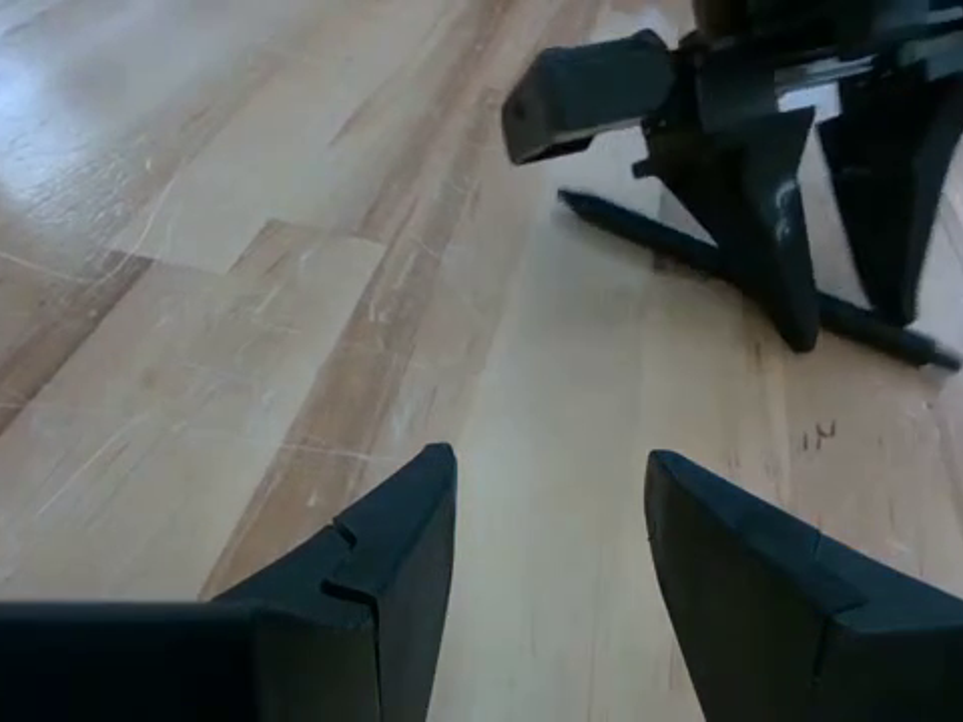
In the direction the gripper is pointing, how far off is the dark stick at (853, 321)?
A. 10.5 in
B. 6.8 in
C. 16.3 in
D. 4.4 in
D. 4.4 in
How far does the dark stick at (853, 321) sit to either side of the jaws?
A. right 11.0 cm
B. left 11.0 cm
A. right 11.0 cm
